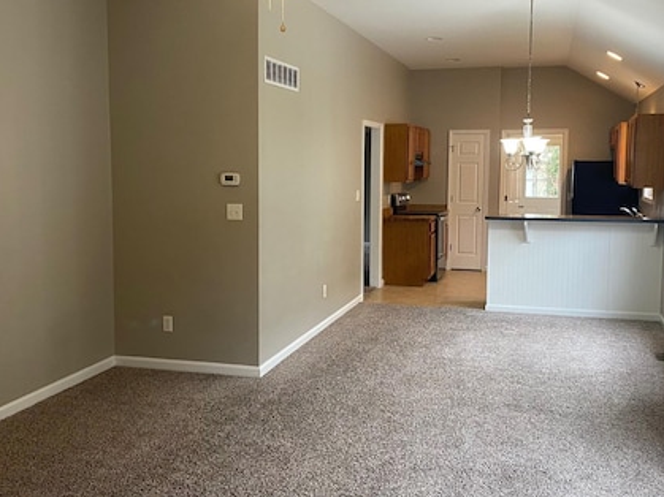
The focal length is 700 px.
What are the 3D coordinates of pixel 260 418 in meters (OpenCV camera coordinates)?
(-0.42, 0.99, 4.06)

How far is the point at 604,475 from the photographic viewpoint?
3.33 m

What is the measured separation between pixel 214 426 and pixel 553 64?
7.27 metres

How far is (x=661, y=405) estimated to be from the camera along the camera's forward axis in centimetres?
433

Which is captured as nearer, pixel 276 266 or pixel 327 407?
pixel 327 407

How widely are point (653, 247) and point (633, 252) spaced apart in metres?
0.19

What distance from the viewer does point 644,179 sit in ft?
21.9

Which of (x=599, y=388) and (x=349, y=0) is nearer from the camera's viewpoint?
(x=599, y=388)

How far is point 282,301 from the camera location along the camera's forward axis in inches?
207

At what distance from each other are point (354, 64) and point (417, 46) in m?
1.19

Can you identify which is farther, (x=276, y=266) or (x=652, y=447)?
(x=276, y=266)

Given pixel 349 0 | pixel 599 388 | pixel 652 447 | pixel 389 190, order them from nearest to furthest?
1. pixel 652 447
2. pixel 599 388
3. pixel 349 0
4. pixel 389 190

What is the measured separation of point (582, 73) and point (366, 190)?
3.45m

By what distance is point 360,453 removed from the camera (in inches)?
141

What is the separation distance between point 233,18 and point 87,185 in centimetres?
150

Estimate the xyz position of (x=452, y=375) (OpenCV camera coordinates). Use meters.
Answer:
(0.84, 0.90, 4.91)

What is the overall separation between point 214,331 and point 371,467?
1.89 meters

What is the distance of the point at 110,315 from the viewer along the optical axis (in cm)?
501

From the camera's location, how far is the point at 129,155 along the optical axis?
4891 mm

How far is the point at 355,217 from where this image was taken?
724 cm

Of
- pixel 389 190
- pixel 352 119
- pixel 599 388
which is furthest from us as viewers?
pixel 389 190

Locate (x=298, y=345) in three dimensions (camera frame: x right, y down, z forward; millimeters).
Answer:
(-270, 785, 5625)

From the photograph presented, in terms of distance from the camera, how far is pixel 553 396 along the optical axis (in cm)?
449
